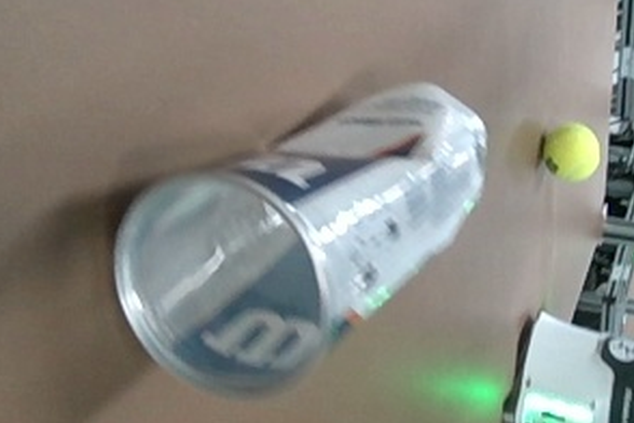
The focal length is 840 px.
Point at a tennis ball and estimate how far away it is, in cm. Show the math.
Pixel: (572, 145)
Edges: (570, 124), (570, 180)
Apparent span = 180 − 124 = 56 px
True span ≈ 6.5 cm
Depth = focal length × true span / apparent span = 840 × 6.5 / 56 = 97.5 cm
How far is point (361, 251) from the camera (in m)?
0.28
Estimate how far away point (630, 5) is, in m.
2.09
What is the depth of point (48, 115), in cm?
24.1
